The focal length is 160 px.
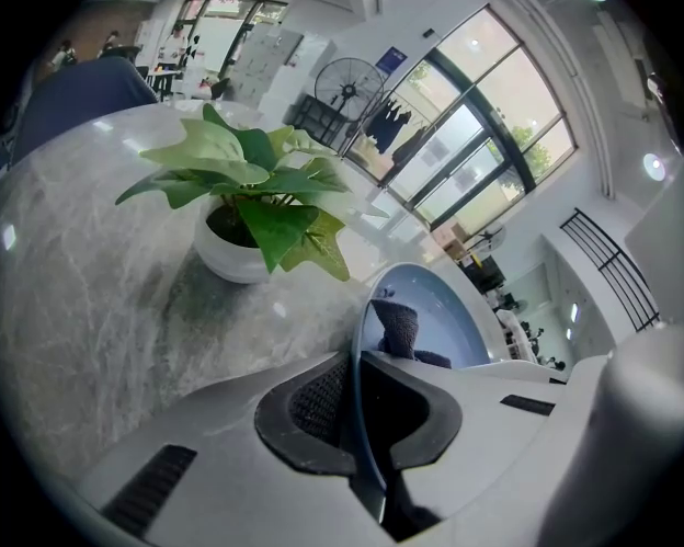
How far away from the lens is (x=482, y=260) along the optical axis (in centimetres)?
318.0

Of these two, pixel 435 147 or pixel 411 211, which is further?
pixel 411 211

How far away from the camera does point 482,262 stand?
10.288ft

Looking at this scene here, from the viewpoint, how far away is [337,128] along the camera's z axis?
2149 mm

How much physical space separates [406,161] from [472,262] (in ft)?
8.029

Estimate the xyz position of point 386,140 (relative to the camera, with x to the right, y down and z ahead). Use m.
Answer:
(0.693, -2.137, 2.171)

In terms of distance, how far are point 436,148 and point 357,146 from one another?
4.984 ft

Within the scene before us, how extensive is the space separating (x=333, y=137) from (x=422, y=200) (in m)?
2.222

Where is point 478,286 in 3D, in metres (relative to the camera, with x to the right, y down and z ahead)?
(3.229, 0.328, 3.228)

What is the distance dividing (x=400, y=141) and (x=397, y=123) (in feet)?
1.226

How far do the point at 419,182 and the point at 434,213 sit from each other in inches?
32.64

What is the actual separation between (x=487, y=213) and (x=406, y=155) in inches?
94.49

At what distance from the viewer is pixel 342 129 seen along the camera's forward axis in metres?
2.140

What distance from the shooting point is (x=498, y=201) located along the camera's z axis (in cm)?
266.7

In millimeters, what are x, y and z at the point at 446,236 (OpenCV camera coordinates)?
(2165, -773, 3021)

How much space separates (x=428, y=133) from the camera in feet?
7.042

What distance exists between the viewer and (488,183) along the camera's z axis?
250.7cm

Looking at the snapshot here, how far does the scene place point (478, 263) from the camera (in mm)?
2865

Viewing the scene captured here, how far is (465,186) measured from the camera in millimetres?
2746
